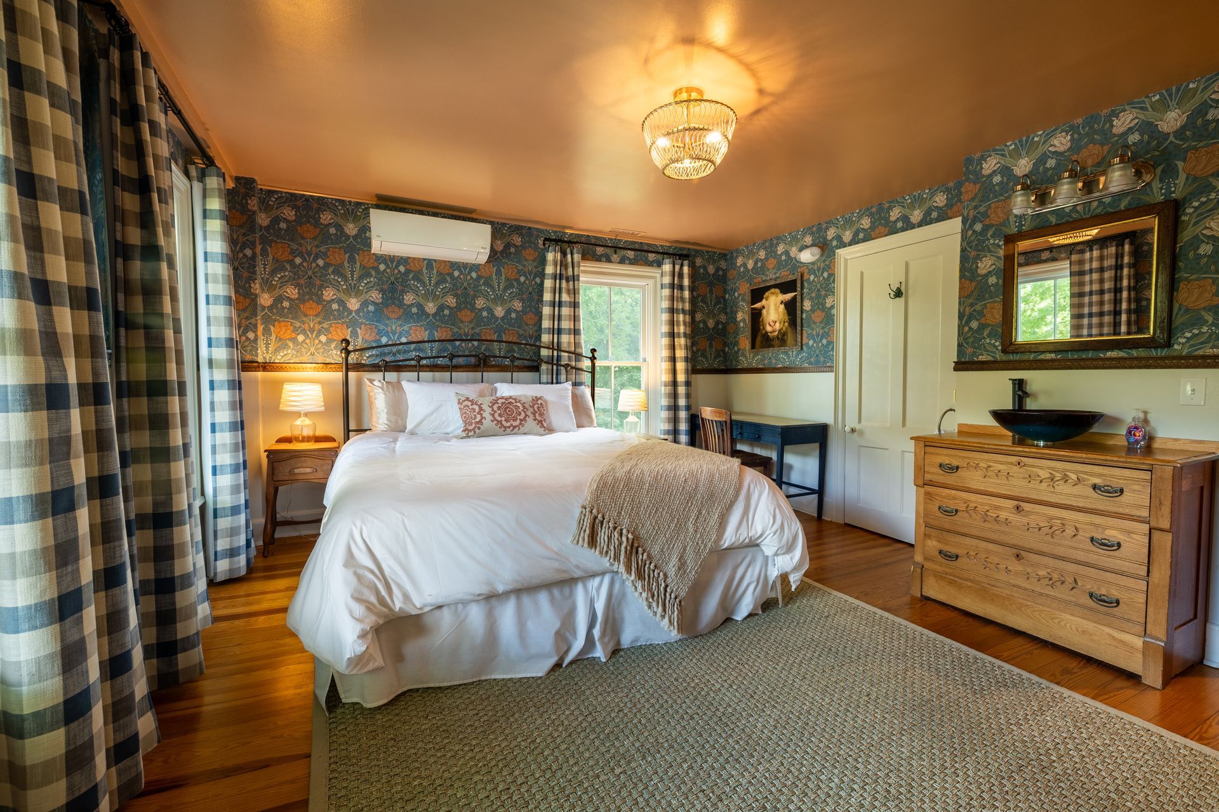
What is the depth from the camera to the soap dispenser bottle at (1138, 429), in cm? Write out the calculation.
Edges: (1139, 409), (1135, 448)
Physical size across the line of sight ≈ 16.9 cm
Apparent size = √((1139 − 1135)² + (448 − 409)²) = 39 px
Focal length ≈ 550 px
Depth = focal length × physical size / apparent size = 550 × 16.9 / 39 = 238.3 cm
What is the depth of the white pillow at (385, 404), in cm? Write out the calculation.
Edges: (384, 380), (384, 431)
Physical size across the line of sight ≈ 34.2 cm
Apparent size = 431 − 380 = 51 px
Depth = focal length × physical size / apparent size = 550 × 34.2 / 51 = 368.8 cm
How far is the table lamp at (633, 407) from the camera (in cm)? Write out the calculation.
Edges: (634, 388), (630, 433)
Physical size across the line of sight ≈ 37.9 cm
Apparent size = √((634 − 630)² + (433 − 388)²) = 45 px
Depth = focal length × physical size / apparent size = 550 × 37.9 / 45 = 463.2 cm
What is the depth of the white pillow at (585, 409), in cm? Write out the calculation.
Edges: (580, 385), (586, 427)
Physical size across the line of sight ≈ 31.5 cm
Apparent size = √((586 − 580)² + (427 − 385)²) = 42 px
Depth = focal length × physical size / apparent size = 550 × 31.5 / 42 = 412.5 cm
